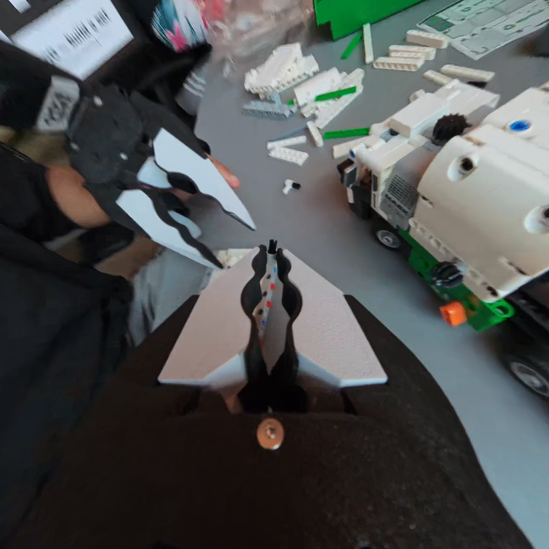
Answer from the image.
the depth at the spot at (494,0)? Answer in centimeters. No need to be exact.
Approximately 26 cm.
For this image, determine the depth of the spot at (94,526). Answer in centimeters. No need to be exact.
Approximately 4 cm.
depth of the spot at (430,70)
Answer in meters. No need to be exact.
Approximately 0.25 m.
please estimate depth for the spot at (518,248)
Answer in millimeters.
Approximately 82 mm.
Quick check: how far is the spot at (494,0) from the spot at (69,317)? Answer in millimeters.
Approximately 642 mm.
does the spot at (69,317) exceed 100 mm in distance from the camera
Yes.
